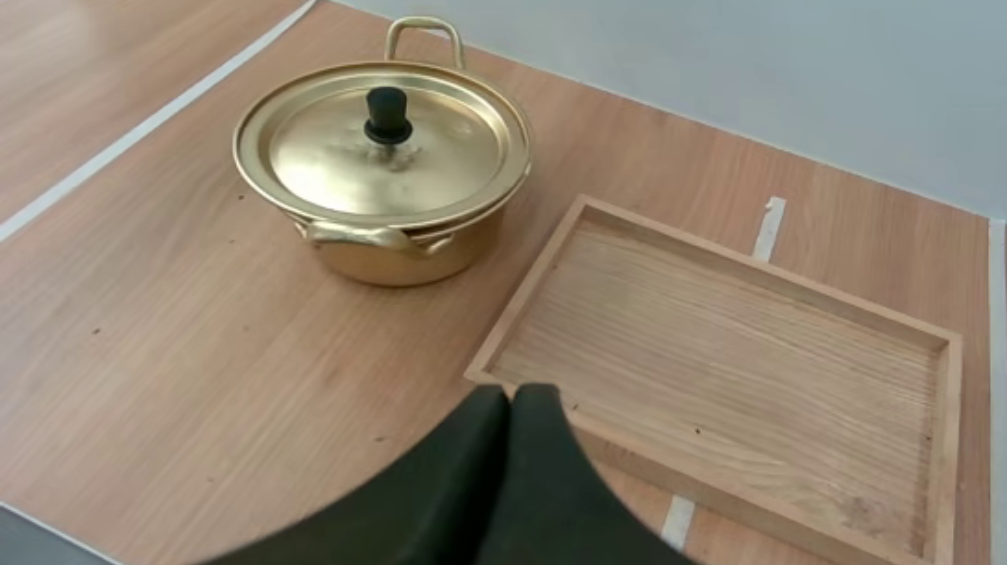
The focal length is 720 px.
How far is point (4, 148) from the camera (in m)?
0.489
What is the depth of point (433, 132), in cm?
43.9
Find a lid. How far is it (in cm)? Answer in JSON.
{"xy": [383, 148], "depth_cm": 41.9}
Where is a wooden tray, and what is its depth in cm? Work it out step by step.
Pixel: (740, 364)
Endpoints: (519, 287), (957, 475)
Size in the image = √((957 − 519)² + (475 − 287)²) = 477 px
True size ≈ 26.0 cm
Distance = focal length × true size ÷ size in the image = 720 × 26.0 ÷ 477 = 39.2 cm
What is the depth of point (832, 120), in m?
0.548
